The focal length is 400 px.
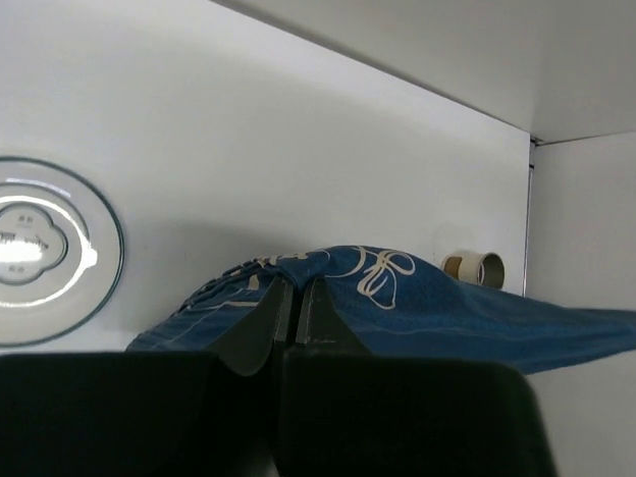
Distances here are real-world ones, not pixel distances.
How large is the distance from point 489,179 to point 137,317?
694 millimetres

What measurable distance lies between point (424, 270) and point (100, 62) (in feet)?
1.36

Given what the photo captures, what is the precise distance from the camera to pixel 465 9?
0.47m

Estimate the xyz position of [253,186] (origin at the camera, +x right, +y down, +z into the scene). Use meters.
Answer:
(-0.084, -0.068, 0.522)

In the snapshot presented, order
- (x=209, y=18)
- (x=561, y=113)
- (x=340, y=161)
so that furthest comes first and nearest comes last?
1. (x=561, y=113)
2. (x=340, y=161)
3. (x=209, y=18)

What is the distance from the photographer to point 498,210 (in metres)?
0.83

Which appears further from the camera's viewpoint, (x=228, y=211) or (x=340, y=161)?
(x=340, y=161)

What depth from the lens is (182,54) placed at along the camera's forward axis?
1.541 ft

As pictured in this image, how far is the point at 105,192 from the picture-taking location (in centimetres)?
42.6

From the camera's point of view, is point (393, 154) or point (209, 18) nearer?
point (209, 18)

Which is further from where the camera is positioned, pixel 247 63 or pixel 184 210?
pixel 247 63

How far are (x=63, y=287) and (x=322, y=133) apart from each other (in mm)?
380

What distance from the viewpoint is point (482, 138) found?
0.80 metres

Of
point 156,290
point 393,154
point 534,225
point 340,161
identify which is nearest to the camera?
point 156,290

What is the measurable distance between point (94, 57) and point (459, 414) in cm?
50.4

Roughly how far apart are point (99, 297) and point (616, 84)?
30.63 inches

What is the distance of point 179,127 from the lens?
469 millimetres

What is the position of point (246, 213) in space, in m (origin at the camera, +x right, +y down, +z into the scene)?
(-0.093, -0.032, 0.516)

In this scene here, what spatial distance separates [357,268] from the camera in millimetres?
177

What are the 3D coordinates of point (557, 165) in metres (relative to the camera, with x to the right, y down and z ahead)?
(0.544, -0.166, 0.908)

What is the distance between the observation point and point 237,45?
1.668 ft

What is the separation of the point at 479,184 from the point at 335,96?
0.37 m

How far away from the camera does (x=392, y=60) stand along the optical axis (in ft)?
2.02
